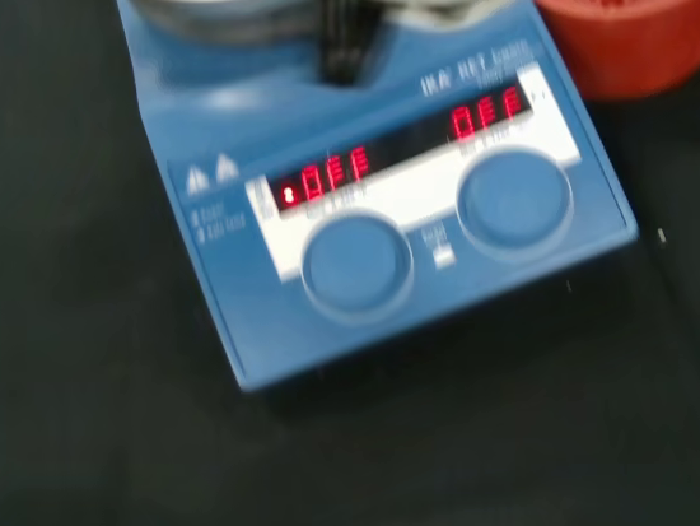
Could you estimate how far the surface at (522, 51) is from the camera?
roughly 0.293 metres
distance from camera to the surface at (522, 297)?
roughly 0.307 metres
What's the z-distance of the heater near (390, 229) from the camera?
roughly 0.281 metres
